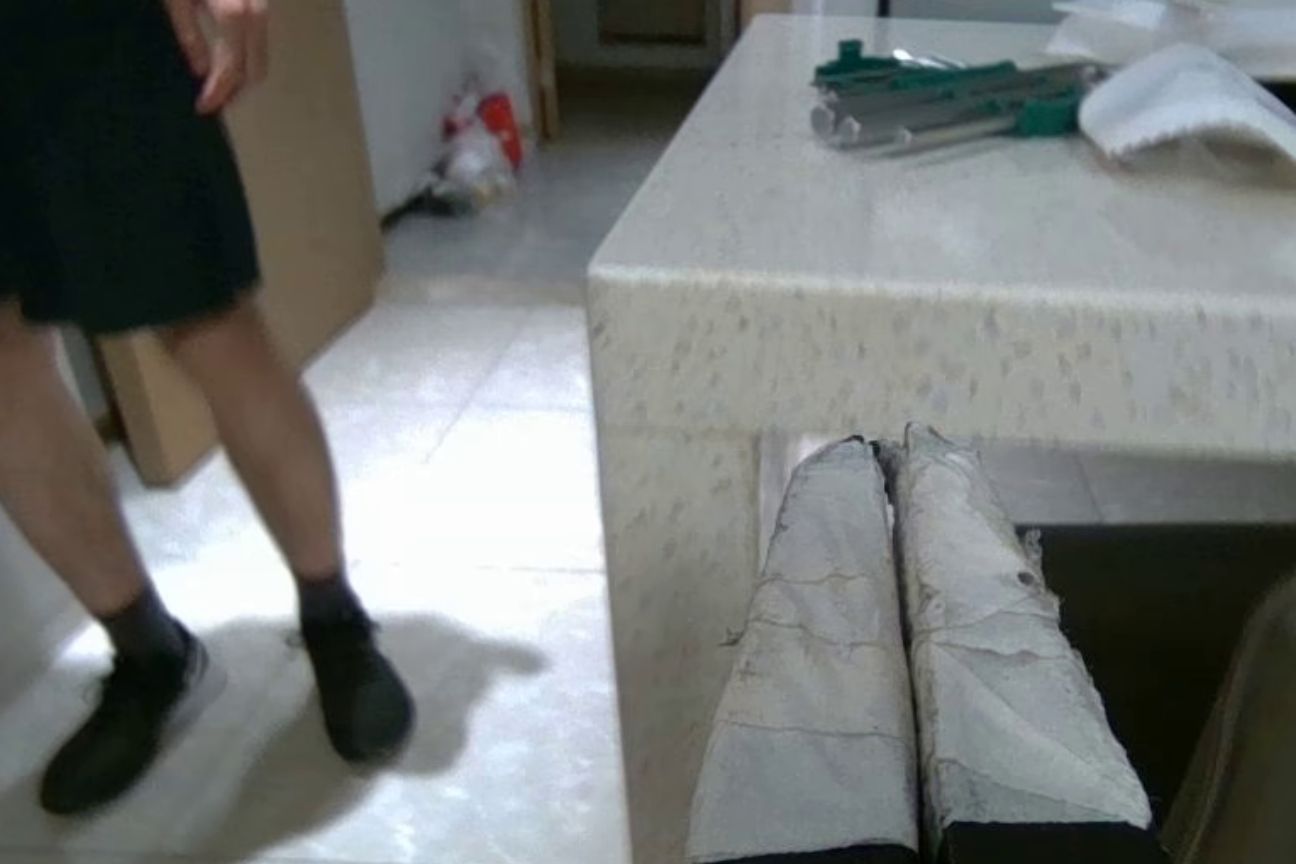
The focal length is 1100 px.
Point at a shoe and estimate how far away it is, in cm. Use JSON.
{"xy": [100, 761], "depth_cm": 122.8}
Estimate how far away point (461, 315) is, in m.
2.587
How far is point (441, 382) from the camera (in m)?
2.268
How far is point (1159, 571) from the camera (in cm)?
68.3
